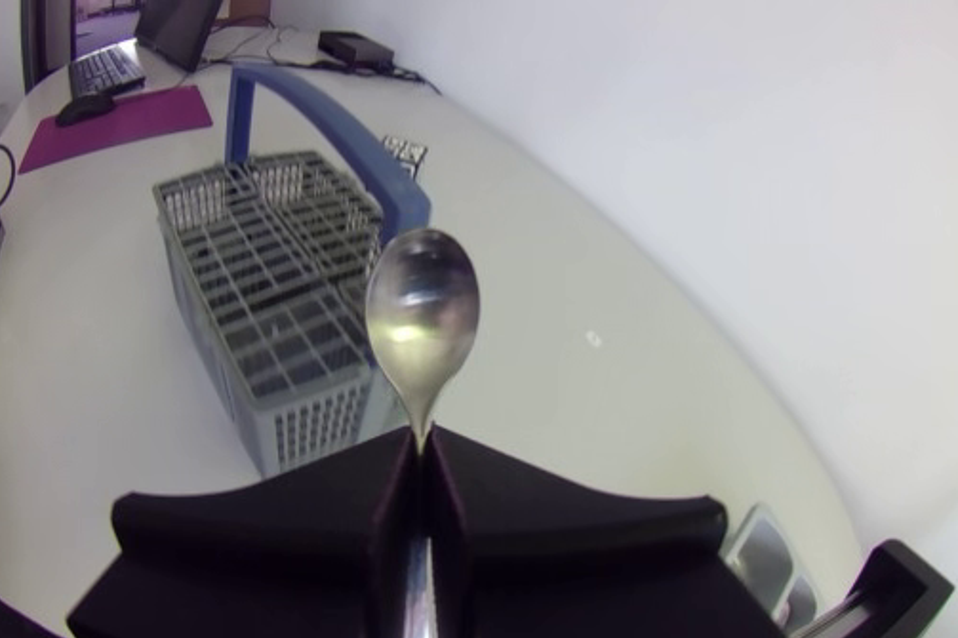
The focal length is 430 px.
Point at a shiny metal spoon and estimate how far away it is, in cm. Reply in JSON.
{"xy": [425, 305], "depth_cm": 11.0}
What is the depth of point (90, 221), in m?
0.39
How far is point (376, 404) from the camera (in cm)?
25.1
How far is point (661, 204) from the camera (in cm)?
60.7
